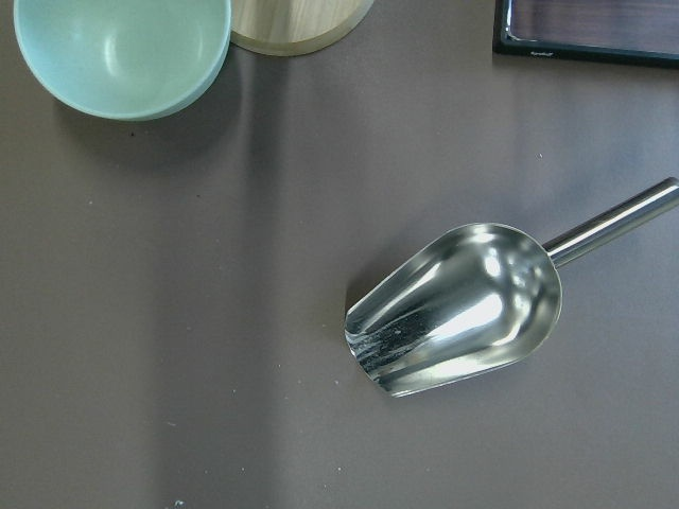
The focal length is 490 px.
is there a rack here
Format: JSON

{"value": false}

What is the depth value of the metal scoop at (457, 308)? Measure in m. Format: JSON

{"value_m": 0.334}

